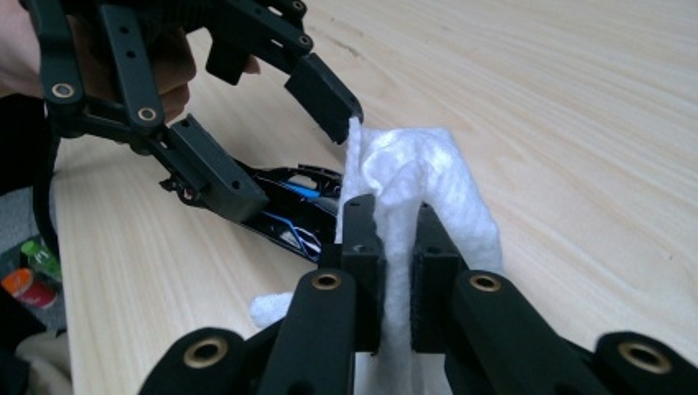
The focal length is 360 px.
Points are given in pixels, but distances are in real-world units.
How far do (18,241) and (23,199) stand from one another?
0.195 m

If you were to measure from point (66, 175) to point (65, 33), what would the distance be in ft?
0.653

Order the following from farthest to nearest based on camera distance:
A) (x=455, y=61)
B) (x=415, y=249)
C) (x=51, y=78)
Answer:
(x=455, y=61), (x=51, y=78), (x=415, y=249)

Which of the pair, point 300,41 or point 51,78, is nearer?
point 51,78

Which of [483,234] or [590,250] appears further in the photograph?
[590,250]

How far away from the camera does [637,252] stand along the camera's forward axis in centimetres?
16.4

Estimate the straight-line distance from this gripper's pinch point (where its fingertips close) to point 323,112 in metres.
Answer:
0.084

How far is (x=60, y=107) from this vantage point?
110 millimetres

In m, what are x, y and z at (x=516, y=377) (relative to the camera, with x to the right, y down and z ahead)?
(0.022, 0.023, 0.046)

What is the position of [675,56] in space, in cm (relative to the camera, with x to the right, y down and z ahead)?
(22.7, -9.7, 24.7)

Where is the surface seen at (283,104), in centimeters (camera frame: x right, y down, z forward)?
(-5.2, -7.5, 28.7)

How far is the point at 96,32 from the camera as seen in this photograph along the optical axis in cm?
13.9

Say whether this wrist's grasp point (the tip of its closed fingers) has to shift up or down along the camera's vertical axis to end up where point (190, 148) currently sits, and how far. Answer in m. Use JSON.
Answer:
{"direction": "up", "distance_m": 0.023}

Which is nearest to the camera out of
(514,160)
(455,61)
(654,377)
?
(654,377)

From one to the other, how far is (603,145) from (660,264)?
7.8cm

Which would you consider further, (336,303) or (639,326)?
(639,326)

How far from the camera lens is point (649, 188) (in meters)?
0.184

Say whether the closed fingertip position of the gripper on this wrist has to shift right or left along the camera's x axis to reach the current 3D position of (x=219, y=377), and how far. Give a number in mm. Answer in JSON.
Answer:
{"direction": "left", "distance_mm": 26}

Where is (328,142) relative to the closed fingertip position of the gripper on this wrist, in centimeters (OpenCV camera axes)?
(-2.3, -4.5, 13.6)

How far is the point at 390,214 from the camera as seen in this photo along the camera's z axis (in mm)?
88

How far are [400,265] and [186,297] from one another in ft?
0.479

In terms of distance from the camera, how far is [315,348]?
5.2cm

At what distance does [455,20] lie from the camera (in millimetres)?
330

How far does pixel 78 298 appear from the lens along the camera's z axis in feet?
0.646

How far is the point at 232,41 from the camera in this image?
171 millimetres

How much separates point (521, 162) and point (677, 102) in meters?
0.108

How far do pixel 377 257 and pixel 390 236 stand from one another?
0.041 feet
